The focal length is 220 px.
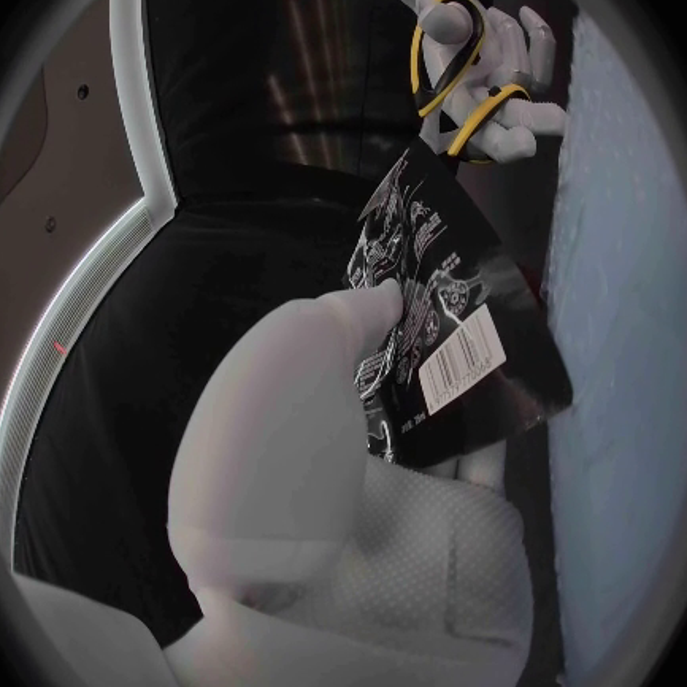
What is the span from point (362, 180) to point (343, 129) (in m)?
0.213

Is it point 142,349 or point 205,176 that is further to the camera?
point 205,176

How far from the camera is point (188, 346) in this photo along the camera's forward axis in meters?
0.644

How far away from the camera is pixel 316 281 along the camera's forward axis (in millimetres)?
831

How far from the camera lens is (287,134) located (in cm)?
77.1

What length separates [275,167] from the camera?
2.916 ft

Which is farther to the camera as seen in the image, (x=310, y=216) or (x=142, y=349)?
(x=310, y=216)

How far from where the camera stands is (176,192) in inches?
36.72

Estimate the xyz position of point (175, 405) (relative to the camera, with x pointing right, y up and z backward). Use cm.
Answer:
(-52.8, -15.5, -54.0)

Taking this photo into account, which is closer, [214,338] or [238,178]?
[214,338]

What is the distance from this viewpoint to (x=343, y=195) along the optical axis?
97.3cm

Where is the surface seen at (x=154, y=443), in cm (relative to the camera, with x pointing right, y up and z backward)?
(-56.9, -24.1, -46.9)

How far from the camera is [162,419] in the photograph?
1.671 feet

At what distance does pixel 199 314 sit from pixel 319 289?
479 millimetres

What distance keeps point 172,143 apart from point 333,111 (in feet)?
2.890

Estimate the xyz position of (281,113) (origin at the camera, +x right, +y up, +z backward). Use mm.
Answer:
(-257, 798, -703)

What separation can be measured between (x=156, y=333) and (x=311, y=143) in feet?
3.026

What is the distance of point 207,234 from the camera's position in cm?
96.3

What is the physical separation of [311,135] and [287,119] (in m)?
0.121

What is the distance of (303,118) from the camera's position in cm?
72.1

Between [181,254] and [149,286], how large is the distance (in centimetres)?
21.0
